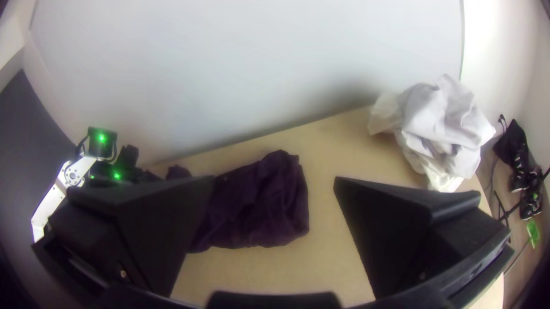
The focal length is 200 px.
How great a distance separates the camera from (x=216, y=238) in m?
0.368

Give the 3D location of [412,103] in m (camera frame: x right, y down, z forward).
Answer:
(0.258, -0.053, 0.304)

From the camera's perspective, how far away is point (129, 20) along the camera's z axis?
0.425m

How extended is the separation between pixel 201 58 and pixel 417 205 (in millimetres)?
621

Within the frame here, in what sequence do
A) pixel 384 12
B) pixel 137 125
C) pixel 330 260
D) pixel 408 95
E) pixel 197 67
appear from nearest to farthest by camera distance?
1. pixel 330 260
2. pixel 408 95
3. pixel 384 12
4. pixel 197 67
5. pixel 137 125

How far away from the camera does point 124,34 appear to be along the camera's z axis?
457 mm

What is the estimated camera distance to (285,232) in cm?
31.6

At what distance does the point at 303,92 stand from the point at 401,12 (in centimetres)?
41.6

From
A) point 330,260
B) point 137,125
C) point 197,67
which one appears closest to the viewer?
point 330,260

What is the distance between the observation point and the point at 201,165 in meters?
0.630

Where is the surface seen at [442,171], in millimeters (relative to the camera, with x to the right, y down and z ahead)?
(312, 76, 263)

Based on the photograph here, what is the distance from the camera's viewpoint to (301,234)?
0.319 metres

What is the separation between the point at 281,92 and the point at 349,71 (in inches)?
9.13

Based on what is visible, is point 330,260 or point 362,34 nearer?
point 330,260

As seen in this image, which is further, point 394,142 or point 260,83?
point 260,83

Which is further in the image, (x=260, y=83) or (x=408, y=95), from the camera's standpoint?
(x=260, y=83)

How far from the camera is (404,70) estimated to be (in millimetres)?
537

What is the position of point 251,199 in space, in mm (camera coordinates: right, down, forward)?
(-50, 145, 399)

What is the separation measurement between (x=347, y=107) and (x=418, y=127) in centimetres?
40.2

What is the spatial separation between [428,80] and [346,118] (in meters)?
0.407

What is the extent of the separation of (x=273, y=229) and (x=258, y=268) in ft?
0.319

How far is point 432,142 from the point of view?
268 millimetres

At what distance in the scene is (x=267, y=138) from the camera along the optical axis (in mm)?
582
